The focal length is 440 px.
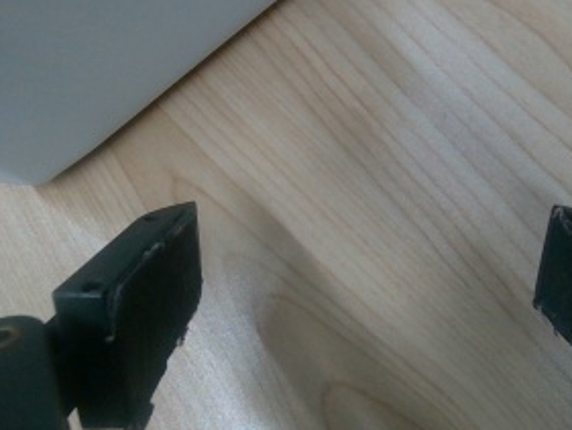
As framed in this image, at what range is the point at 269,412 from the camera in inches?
4.49

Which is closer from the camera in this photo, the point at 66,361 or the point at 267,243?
the point at 66,361

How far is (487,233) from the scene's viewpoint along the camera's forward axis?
0.375ft

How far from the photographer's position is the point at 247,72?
147 mm

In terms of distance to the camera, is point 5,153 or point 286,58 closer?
point 5,153

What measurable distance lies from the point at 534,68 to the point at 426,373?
0.093 meters

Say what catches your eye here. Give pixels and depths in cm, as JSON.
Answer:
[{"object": "box", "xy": [47, 58], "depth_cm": 11.1}]

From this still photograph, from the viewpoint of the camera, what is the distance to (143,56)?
129 mm

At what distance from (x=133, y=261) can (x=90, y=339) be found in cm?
1.3

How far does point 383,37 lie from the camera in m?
0.139

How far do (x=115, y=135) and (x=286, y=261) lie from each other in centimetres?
7.3

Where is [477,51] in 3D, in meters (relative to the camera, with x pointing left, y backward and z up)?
(-0.059, -0.130, 0.050)

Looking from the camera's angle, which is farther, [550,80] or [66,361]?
[550,80]

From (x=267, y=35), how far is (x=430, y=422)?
0.414 feet

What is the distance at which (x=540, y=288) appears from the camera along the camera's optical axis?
10.1cm

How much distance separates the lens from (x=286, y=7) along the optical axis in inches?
5.95

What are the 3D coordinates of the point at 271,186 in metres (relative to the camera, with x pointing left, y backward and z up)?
(0.004, -0.133, 0.008)

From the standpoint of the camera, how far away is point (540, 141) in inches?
4.65
